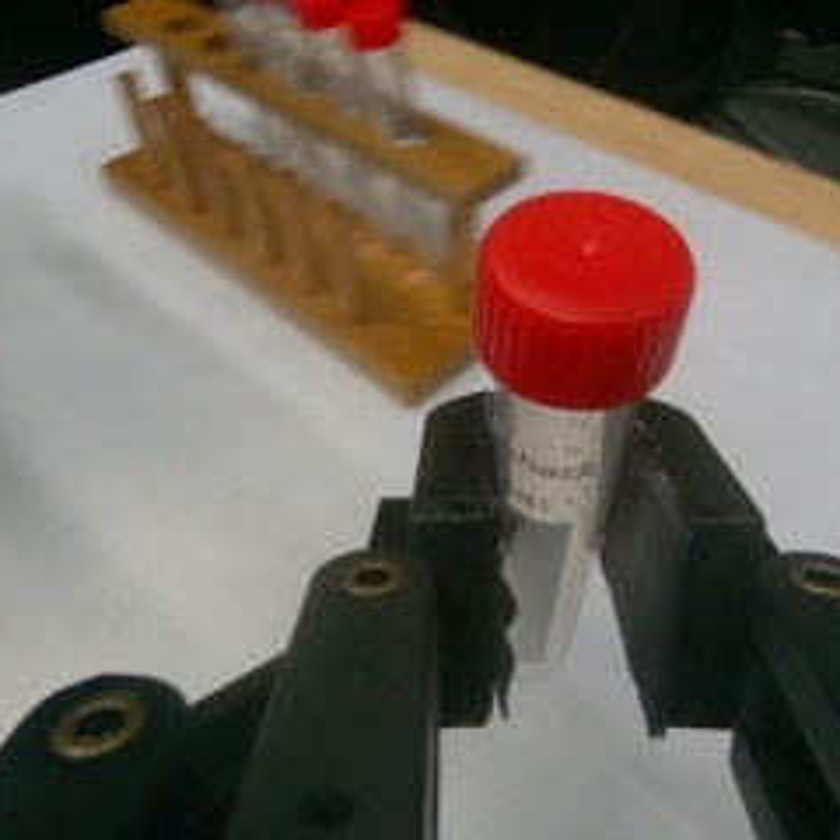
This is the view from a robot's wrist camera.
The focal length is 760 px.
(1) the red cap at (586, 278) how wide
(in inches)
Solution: 0.7 inches.
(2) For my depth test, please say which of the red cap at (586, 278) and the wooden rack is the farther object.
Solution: The wooden rack.
